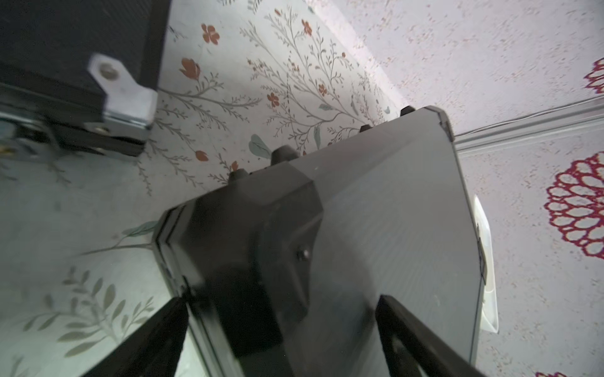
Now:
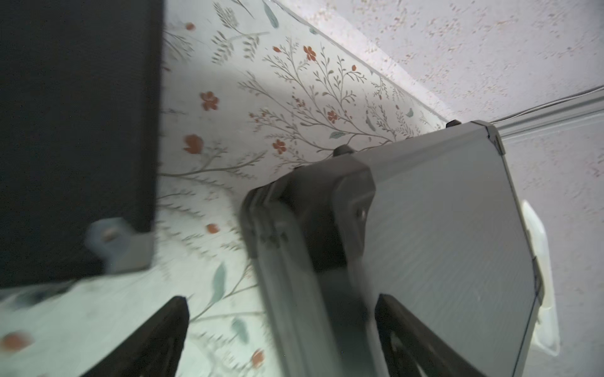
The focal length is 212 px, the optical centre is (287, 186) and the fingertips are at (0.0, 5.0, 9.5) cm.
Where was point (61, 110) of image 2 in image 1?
out of view
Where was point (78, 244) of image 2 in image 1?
[77, 70]
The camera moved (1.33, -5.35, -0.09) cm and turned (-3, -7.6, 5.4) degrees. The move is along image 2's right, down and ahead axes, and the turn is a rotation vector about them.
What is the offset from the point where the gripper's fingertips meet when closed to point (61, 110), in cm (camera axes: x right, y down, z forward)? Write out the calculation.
Match in image 1: out of view, so can't triangulate
Depth by eye ≈ 8.5 cm
Right of the camera ≈ -9.1 cm
Down from the camera ≈ -2.9 cm
Offset = (right, down, depth) - fingertips = (-9.1, -2.9, 8.5) - (0.0, 5.0, 9.5) = (-9.1, -7.9, -1.0) cm
Between the fingers? no
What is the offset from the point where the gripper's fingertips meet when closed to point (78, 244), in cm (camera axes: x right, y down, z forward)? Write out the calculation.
Match in image 1: (77, 70)
Lens distortion: small
Without the rotation = (77, 70) rotated by (3, 7.6, -5.4) degrees = (113, 87)
Parallax in y = 87 - 244 = -157 px
Pixels from centre = 87 - 186 = -99 px
Depth = (focal length * move down - pixels from centre * move ahead) / parallax = (212 * (-5.35) - (-99) * (-0.09)) / (-157) = (-1134.2 - 8.91) / (-157) = -1143.11 / (-157) = 7.3 cm
Right of the camera = (x - centre x) * depth / focal length = (78 - 287) * 7.3 / 212 = -7.2 cm
Down from the camera = (y - centre y) * depth / focal length = (244 - 186) * 7.3 / 212 = 2.0 cm
Offset = (right, down, depth) - fingertips = (-7.2, 2.0, 7.3) - (0.0, 5.0, 9.5) = (-7.2, -3.0, -2.2) cm
Between the fingers? no
